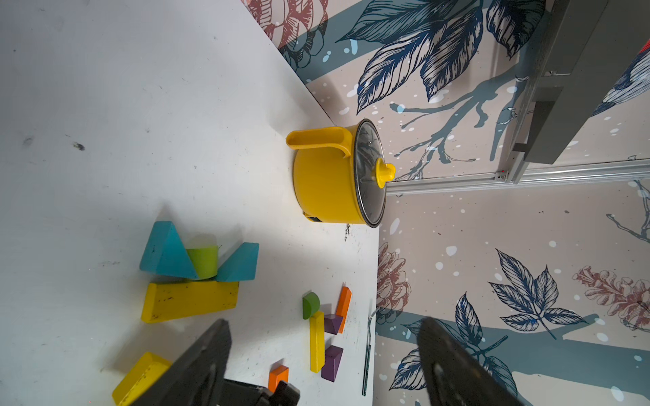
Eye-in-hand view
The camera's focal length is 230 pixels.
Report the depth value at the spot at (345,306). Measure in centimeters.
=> 52.8 cm
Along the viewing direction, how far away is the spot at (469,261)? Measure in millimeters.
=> 725 mm
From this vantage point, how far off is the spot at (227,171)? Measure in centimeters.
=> 28.2 cm
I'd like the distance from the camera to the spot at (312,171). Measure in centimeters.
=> 36.7 cm
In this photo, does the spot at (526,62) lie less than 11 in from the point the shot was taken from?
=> No
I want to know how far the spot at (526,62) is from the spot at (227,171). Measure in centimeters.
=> 53.6 cm
